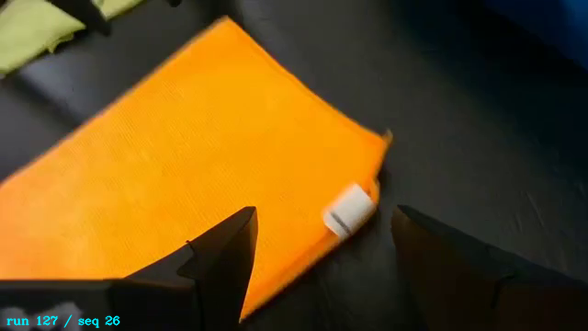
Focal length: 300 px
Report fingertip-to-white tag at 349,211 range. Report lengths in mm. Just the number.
23
